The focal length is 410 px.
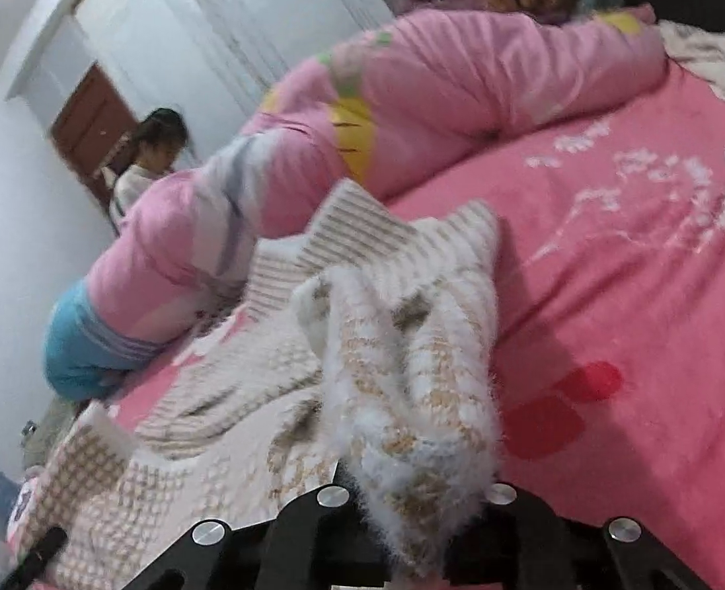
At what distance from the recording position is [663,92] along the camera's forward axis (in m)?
0.40

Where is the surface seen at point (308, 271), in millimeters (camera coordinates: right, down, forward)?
(-62, -27, 460)

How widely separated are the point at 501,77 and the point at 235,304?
577mm

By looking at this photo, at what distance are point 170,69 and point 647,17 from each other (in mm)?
2373

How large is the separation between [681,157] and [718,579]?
362 millimetres

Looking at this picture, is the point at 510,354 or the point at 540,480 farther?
the point at 510,354

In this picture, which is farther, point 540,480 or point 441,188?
point 441,188

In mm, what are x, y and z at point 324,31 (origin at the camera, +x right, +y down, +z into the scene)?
(-237, -1373, 1807)

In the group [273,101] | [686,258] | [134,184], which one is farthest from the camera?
[134,184]

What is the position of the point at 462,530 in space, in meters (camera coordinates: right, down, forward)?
(0.020, 0.049, 0.074)

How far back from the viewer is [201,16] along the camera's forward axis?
1787 millimetres

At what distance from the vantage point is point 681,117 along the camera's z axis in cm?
33.5

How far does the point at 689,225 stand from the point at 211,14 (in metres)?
2.45

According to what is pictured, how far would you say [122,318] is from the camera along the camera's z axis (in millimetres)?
704

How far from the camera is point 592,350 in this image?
0.21m

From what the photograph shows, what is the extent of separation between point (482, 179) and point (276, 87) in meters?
0.41

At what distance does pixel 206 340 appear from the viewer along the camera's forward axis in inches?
26.48

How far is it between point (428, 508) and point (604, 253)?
0.26m

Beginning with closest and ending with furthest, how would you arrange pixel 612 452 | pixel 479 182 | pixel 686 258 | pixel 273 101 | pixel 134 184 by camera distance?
1. pixel 612 452
2. pixel 686 258
3. pixel 479 182
4. pixel 273 101
5. pixel 134 184

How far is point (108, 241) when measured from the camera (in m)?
2.54

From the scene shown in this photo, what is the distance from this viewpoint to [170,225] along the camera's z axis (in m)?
0.65

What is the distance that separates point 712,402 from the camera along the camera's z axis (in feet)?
0.45

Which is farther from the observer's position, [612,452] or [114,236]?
[114,236]
